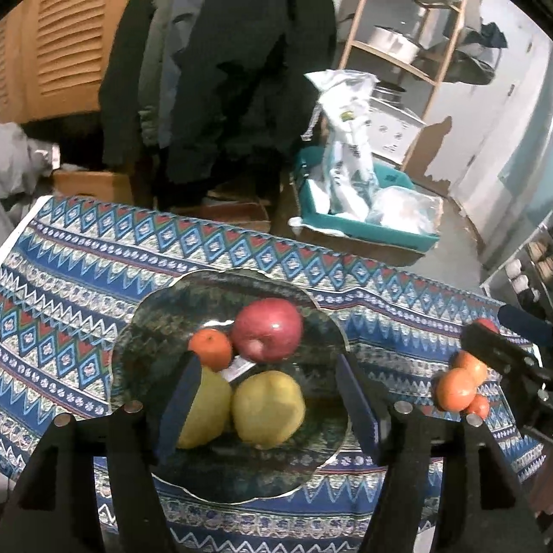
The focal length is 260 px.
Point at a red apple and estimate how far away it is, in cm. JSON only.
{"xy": [268, 330], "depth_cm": 24.7}
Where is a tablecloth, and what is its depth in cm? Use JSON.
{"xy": [56, 289], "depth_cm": 26.9}
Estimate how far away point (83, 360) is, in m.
0.240
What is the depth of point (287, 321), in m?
0.254
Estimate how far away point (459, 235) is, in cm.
129.4
